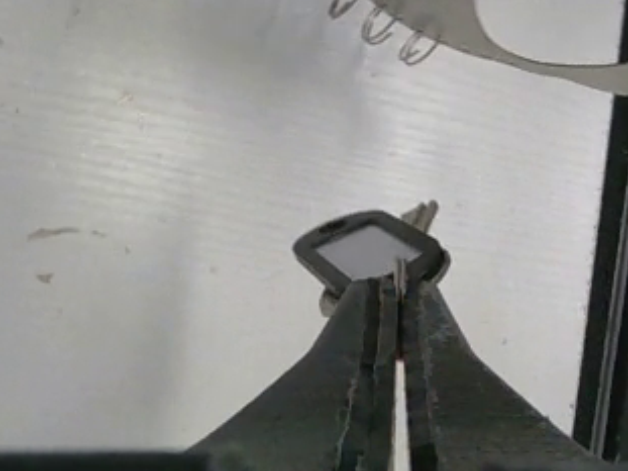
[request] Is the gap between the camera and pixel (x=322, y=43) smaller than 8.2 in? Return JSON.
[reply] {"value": false}
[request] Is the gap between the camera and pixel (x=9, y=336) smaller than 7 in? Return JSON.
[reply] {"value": false}
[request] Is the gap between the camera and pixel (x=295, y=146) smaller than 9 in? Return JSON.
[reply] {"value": false}
